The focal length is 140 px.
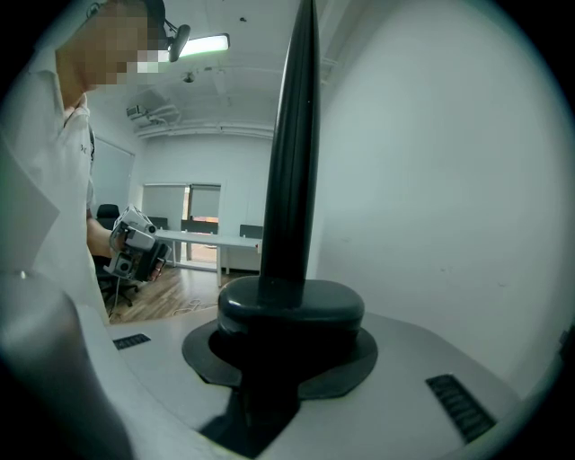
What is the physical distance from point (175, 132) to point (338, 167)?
3.170 meters

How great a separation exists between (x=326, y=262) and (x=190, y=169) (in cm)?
313.6

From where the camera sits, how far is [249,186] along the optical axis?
8.500ft

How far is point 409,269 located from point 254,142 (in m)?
3.135

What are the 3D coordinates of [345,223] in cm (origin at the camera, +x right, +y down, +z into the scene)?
(47.4, -6.4, 103.8)

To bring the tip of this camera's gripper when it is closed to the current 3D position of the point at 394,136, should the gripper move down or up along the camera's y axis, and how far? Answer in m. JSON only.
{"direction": "up", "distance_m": 0.602}

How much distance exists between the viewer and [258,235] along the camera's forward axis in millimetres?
2576

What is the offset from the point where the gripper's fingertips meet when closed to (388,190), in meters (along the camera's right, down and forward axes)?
(0.582, -0.281, 0.537)

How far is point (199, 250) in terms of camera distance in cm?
271.4

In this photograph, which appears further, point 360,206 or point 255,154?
point 255,154

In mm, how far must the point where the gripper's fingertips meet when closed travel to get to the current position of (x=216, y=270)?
2888

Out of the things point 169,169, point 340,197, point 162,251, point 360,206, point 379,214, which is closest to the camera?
point 162,251

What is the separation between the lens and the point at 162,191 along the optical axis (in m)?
2.359

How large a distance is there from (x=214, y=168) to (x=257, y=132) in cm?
113.1

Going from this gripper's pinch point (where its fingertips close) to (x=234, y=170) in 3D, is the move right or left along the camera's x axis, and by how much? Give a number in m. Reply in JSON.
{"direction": "left", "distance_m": 1.036}

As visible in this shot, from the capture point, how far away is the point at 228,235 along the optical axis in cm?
257.3

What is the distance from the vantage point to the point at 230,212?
2573 mm

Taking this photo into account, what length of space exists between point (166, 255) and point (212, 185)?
284.7 cm

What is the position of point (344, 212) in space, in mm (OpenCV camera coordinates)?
(481, -156, 1067)

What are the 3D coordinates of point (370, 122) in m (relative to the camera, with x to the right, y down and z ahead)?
(0.615, -0.795, 0.740)

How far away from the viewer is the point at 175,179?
7.732 feet

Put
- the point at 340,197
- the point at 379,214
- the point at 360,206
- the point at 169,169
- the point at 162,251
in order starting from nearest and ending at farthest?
the point at 162,251, the point at 379,214, the point at 360,206, the point at 340,197, the point at 169,169

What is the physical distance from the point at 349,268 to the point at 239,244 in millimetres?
1527

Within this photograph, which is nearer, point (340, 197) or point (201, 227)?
point (340, 197)

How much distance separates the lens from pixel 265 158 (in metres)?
2.587

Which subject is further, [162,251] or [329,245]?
[329,245]

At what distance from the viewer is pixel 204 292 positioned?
5.734 ft
